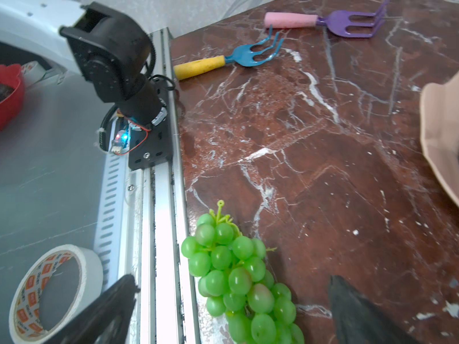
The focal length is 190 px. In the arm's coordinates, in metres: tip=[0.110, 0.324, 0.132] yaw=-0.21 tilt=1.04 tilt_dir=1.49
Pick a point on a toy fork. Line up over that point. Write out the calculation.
Toy fork: pixel (242, 55)
Where the gripper would land: (245, 290)
Gap right in the picture: about 0.009 m
Gap up in the picture: about 0.374 m
Picture right, in the arm's axes = (cos(yaw), sin(yaw)) = (cos(-0.21), sin(-0.21)) = (0.978, -0.208)
Picture up, in the arm's axes = (-sin(yaw), cos(yaw)) = (0.208, 0.978)
Move = gap right * picture right + gap up * picture up = 0.009 * (0.978, -0.208) + 0.374 * (0.208, 0.978) = (0.087, 0.364) m
Goal = tip + move = (0.110, 0.324) + (0.087, 0.364) = (0.197, 0.688) m
Length of the move = sqrt(0.087^2 + 0.364^2) = 0.374 m
Lined up to begin with (within 0.02 m)? 0.374 >= 0.02, so no
